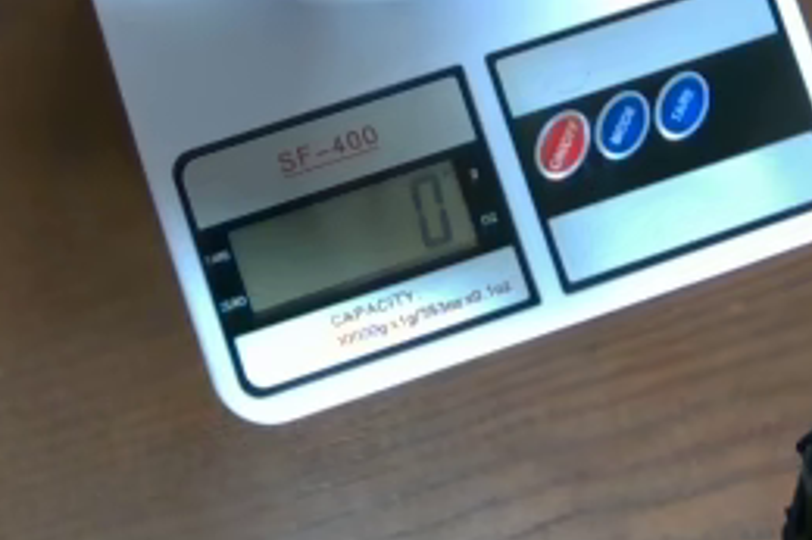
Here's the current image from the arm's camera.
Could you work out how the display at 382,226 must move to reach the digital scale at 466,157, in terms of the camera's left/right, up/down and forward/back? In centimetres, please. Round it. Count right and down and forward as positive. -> (2, -1, 0)
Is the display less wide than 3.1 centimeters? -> yep
